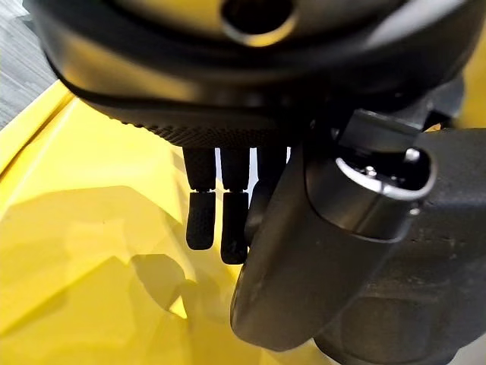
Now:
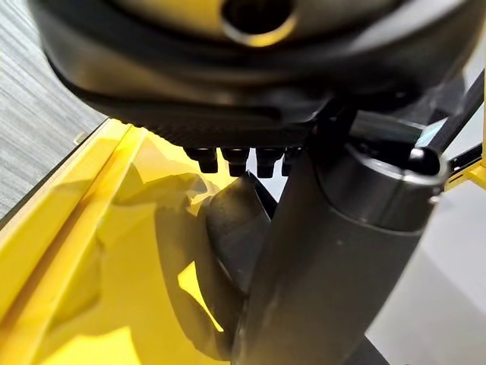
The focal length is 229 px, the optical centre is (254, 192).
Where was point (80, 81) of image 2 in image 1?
on the gripper
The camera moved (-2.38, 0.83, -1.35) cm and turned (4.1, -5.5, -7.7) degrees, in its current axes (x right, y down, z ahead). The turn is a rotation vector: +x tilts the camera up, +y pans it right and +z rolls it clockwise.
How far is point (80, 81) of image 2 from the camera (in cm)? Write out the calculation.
Same point in image 1: it moves with the camera, so can't triangulate
Depth by eye ≈ 5.1 cm
